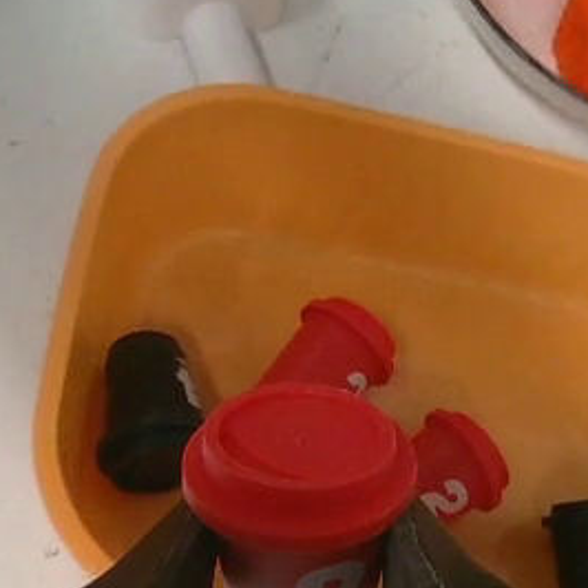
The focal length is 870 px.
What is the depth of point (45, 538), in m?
0.26
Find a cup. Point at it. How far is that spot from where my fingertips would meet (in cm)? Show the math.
Where the fingertips would meet: pixel (267, 522), depth ~ 14.9 cm
Cup: pixel (297, 471), depth ~ 12.8 cm
Forward = object depth - fingertip depth = 12.8 - 14.9 = -2.1 cm
Right of the fingertips ~ 0.5 cm
Down from the fingertips ~ -1.0 cm
Straight-line distance = sqrt(forward**2 + right**2 + down**2) = sqrt((-2.1)**2 + 0.5**2 + (-1.0)**2) = 2.4 cm
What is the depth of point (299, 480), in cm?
12.6
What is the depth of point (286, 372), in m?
0.27
